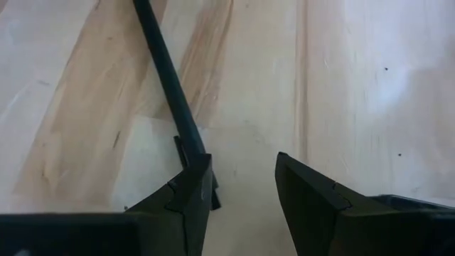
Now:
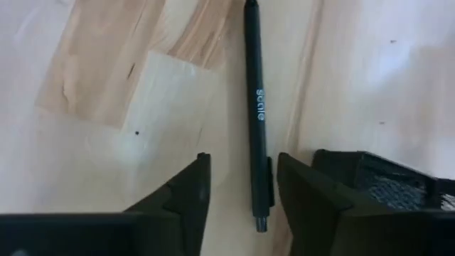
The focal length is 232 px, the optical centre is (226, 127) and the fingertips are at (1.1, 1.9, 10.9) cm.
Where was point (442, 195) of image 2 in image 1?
out of view
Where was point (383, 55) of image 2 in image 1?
[380, 83]
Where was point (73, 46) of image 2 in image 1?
[56, 124]
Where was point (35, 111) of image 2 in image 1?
[13, 199]
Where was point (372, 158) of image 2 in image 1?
[400, 202]
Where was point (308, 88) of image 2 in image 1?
[309, 132]
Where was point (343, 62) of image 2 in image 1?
[339, 97]
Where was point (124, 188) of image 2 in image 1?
out of view
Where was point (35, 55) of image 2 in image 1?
[16, 139]
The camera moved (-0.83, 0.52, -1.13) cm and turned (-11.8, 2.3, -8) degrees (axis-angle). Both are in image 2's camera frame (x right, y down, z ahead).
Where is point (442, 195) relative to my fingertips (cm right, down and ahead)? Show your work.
In image 1: out of view, so can't triangulate
Depth ~ 13.5 cm
Right of the camera ~ 12.8 cm
Down from the camera ~ 4.0 cm
Offset = (right, down, depth) - fingertips = (12.8, 4.0, 13.5) - (1.1, 1.9, 10.9) = (11.7, 2.1, 2.6) cm
Would closing now pinch that exact spot? no
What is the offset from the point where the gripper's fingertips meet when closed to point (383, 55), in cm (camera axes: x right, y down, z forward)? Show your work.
In image 1: (380, 83)
Lens distortion: small
Corrected for the turn = (380, 83) rotated by (11.8, -2.3, 8) degrees = (383, 55)
Shift in x = 383 - 383 = 0 px, too small to triangulate
Depth ~ 17.3 cm
Right of the camera ~ 11.9 cm
Down from the camera ~ -5.5 cm
Offset = (right, down, depth) - fingertips = (11.9, -5.5, 17.3) - (1.1, 1.9, 10.9) = (10.8, -7.4, 6.4) cm
Would closing now pinch that exact spot? no
